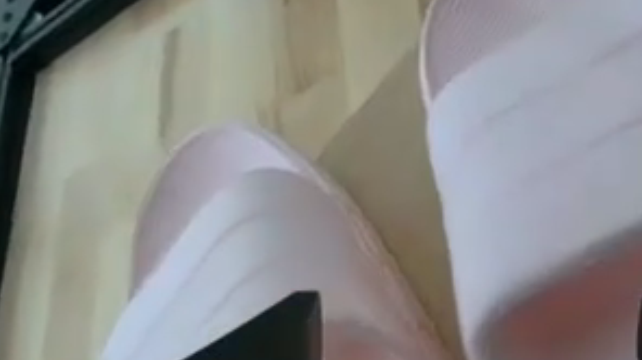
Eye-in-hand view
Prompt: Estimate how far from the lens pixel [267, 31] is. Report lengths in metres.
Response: 0.390 metres

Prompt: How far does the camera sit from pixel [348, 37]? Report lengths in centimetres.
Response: 34.6 centimetres

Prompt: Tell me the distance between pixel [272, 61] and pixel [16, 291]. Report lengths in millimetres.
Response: 219 millimetres

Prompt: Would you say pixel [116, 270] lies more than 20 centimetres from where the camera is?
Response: yes

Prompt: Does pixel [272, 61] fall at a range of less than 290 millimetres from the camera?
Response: no

